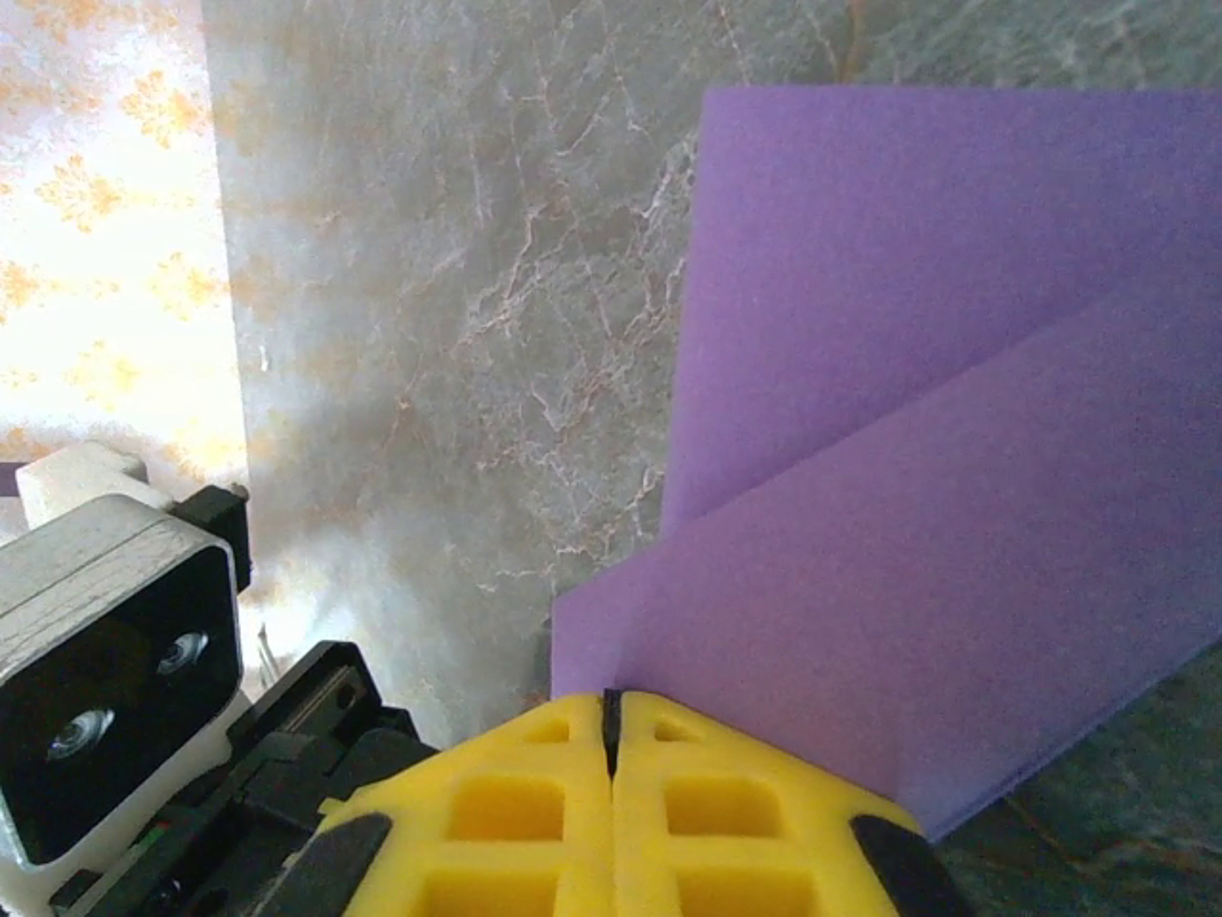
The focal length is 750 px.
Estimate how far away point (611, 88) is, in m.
0.118
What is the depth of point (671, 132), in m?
0.107
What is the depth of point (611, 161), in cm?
12.0
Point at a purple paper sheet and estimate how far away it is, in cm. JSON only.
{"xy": [936, 600], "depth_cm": 6.0}
